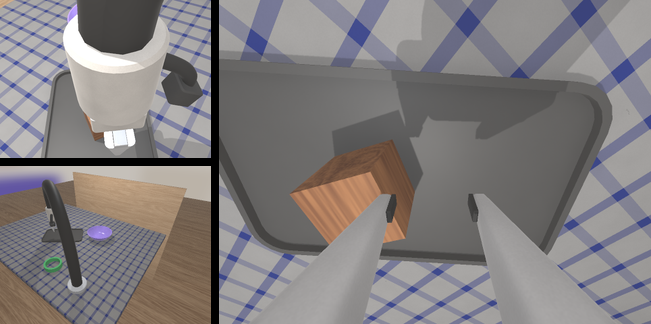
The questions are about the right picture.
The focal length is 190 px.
Question: Please determine how far apart the cube at (356, 190) and the tray at (431, 142) are. A rough figure will do.
Answer: 6 cm

Question: What's the length of the vector from the spot at (608, 239) to the spot at (553, 117)? A rough figure will do.
Answer: 15 cm

Question: How far does the camera sit from the spot at (608, 239)? A rough figure will do.
Answer: 18 cm

Question: How far into the scene is the cube at (356, 190), counting from the camera? A rough figure will do.
Answer: 10 cm

Question: For this image, is the camera closer to the spot at (436, 306) or not, when compared with the tray at (431, 142)? Return a boolean.
Answer: False

Question: Check whether the distance from the camera to the spot at (498, 50) exceeds 5.8 cm. Return a boolean.
Answer: True

